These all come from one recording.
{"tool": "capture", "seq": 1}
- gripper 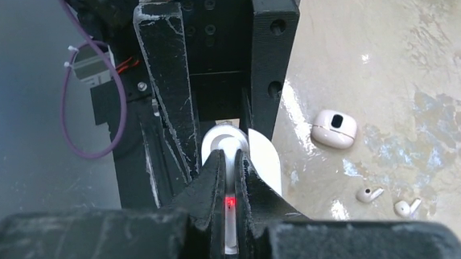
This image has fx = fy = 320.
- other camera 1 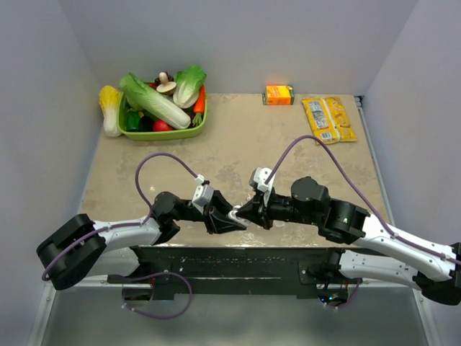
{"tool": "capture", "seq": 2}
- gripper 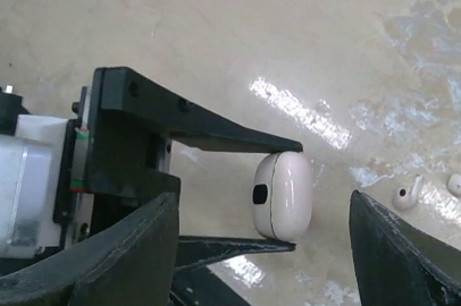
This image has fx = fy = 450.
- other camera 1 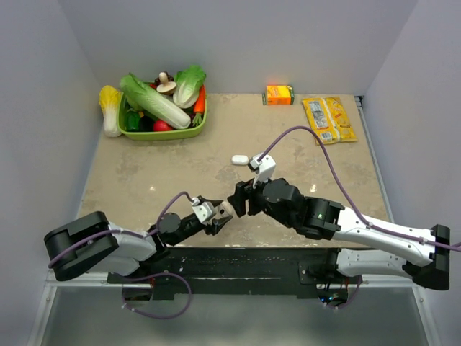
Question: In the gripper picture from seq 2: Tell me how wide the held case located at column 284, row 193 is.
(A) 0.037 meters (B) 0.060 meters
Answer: A

